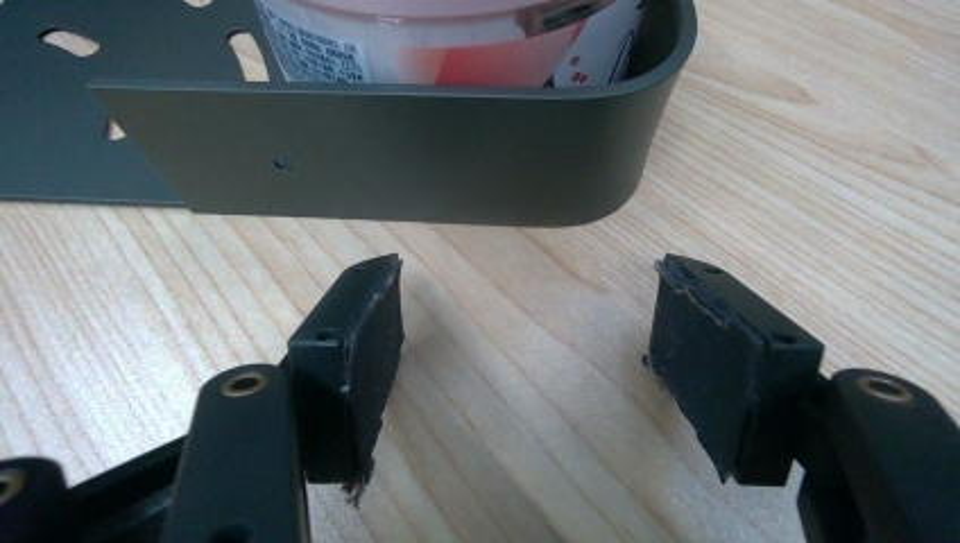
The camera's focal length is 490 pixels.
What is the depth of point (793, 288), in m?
0.115
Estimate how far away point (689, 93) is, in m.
0.148
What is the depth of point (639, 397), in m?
0.103
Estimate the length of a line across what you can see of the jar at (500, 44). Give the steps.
True span ≈ 7.6 cm
Endpoints: (270, 44), (630, 44)
Span in pixels = 630 - 270 = 360 px
